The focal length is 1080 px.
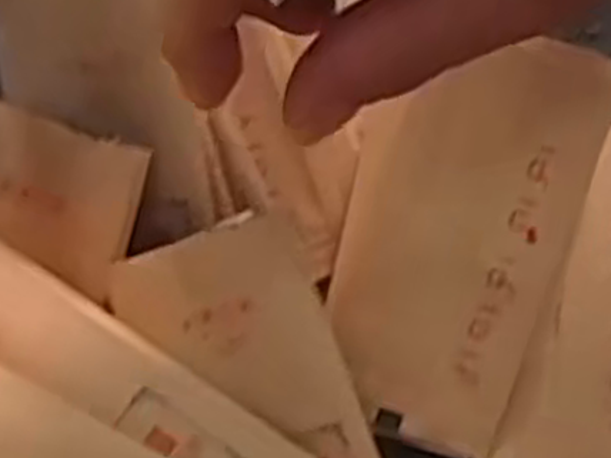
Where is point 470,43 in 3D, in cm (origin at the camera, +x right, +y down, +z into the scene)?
(3.2, -3.6, 21.0)

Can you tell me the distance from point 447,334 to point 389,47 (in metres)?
0.102

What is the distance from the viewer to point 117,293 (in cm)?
28.3

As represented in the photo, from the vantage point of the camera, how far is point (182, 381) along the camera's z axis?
27.5 centimetres

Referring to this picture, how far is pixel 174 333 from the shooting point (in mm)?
283

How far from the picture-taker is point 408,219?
0.283 meters

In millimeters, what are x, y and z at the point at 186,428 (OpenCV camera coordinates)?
(-29, 50, 269)

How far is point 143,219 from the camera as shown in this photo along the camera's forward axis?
0.973 ft

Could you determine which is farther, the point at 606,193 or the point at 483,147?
the point at 606,193

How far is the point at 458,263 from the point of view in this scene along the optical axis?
0.930ft

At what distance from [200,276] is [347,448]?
5.9 centimetres

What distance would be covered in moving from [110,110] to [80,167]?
0.055 feet

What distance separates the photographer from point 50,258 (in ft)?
0.947

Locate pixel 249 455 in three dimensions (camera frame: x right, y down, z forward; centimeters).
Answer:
(-1.4, 5.7, 27.2)

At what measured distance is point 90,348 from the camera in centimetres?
26.8

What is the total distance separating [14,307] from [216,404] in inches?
2.13

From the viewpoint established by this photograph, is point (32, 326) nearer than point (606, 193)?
Yes

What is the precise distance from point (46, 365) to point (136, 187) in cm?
5.2

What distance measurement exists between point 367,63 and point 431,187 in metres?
0.073

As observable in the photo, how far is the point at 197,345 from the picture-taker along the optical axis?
282 millimetres
